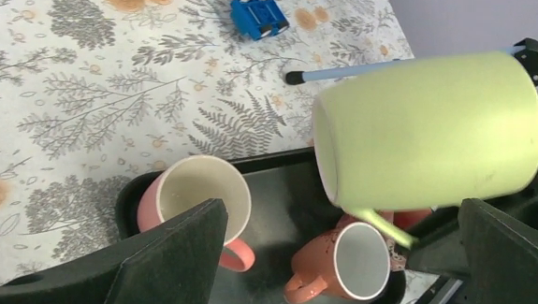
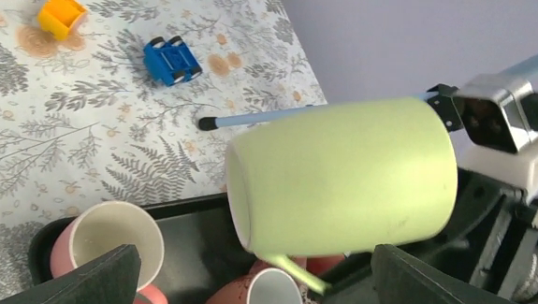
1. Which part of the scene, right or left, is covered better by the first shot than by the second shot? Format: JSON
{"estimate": "left"}
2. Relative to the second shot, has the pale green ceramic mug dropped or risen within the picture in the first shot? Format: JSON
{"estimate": "risen"}
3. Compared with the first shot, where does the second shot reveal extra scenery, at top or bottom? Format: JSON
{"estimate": "top"}
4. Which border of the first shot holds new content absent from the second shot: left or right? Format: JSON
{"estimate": "left"}
